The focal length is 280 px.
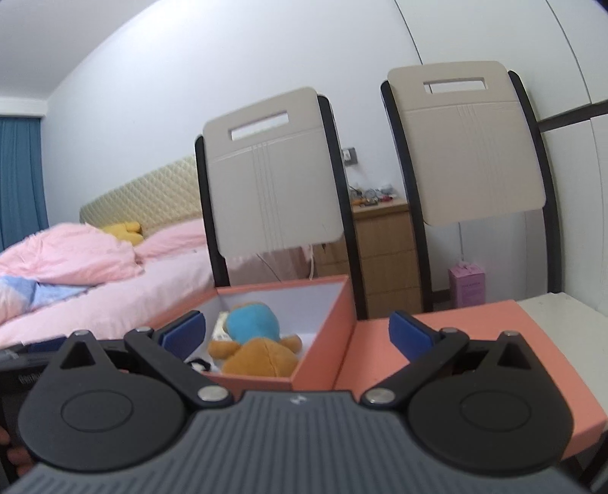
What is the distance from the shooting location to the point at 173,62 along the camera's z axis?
1506 millimetres

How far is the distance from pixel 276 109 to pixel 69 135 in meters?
2.60

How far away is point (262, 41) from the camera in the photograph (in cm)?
134.0

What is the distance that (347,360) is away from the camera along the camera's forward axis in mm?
374

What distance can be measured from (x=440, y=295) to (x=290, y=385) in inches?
54.18

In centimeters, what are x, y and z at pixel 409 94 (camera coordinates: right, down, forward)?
(22.3, -29.8, 47.3)

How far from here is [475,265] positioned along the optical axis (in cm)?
110.1

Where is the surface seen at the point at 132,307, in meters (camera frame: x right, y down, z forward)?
(-0.297, 0.112, 0.443)

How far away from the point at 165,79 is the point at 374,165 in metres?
1.48

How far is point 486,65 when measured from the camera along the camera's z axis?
0.42 metres

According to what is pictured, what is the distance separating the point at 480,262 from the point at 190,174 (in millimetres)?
1524

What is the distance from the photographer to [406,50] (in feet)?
3.78

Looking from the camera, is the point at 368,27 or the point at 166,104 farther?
the point at 166,104

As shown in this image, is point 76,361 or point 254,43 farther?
point 254,43

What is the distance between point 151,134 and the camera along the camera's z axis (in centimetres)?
161.2

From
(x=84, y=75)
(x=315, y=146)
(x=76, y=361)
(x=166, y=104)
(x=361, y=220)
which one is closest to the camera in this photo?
(x=76, y=361)

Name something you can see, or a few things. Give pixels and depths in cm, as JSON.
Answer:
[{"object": "small pink carton", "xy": [467, 285], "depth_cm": 101.1}, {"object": "wooden nightstand", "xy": [380, 251], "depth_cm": 98.2}, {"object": "blue shirt", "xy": [254, 342], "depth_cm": 37.3}, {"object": "open salmon-pink box", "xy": [326, 323], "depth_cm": 33.1}]

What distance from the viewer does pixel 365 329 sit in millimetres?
459
